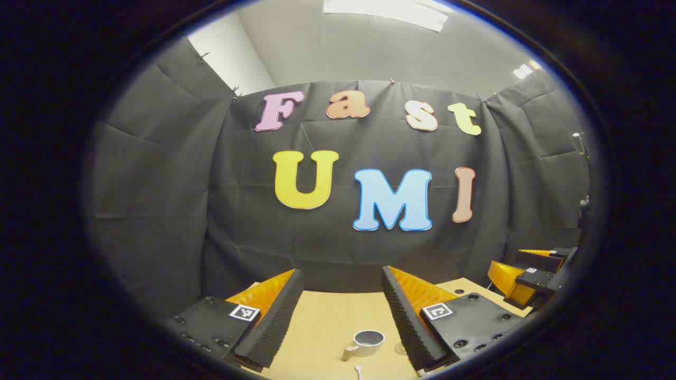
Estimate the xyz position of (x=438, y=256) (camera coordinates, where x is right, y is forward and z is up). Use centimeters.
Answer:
(36.7, 49.1, -27.2)

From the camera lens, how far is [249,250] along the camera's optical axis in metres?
0.54

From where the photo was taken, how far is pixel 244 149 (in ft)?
1.86

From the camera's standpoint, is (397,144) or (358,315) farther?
(397,144)

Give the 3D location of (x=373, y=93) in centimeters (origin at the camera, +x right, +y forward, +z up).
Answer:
(14.1, 55.4, 44.6)

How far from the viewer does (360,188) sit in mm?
526

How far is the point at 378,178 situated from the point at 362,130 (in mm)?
197

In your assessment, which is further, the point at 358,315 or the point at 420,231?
the point at 420,231

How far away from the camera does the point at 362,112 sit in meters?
0.55

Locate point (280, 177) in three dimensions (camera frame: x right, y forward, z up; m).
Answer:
(-0.196, 0.542, 0.056)

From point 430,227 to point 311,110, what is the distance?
2.119 feet

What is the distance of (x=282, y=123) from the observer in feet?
1.86

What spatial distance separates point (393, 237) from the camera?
512 millimetres

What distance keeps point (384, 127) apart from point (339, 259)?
0.54m

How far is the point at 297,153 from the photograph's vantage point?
54.7cm

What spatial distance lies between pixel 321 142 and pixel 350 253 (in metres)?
0.43

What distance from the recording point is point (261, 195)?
0.55m

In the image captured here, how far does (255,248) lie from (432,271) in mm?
674

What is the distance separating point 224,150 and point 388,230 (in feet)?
2.42

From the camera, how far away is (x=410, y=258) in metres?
0.50
